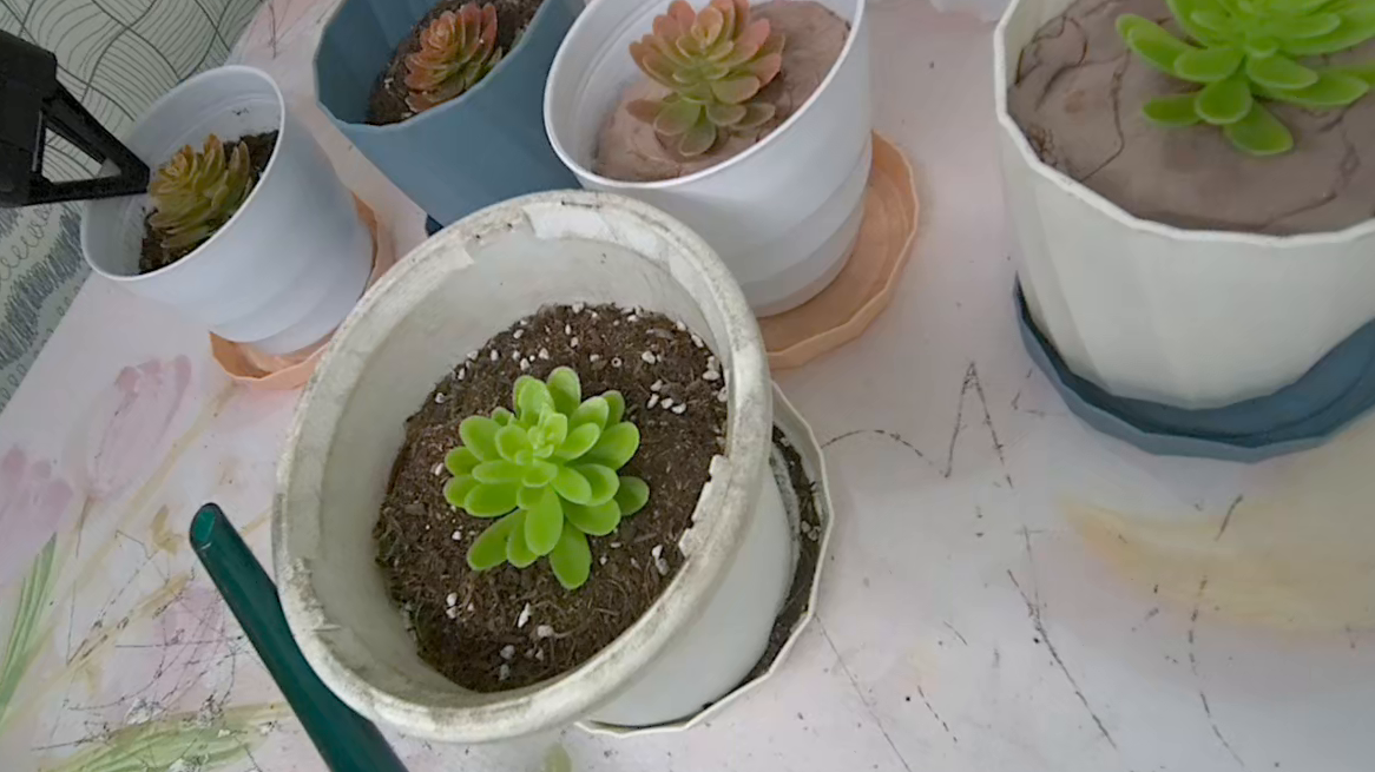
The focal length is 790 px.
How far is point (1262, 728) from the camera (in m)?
0.259
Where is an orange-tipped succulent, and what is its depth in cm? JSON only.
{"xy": [712, 51], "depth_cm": 29.9}
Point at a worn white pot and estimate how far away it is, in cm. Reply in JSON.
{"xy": [554, 246], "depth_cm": 27.9}
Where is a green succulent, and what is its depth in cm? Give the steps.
Pixel: (539, 459)
Edges: (514, 386), (583, 582)
Apparent size = sqrt((583 - 514)^2 + (582 - 386)^2) = 208 px
Physical size ≈ 6.4 cm
Depth = focal length * physical size / apparent size = 790 * 6.4 / 208 = 24.3 cm
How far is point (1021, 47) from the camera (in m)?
0.262
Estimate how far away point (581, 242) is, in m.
0.272
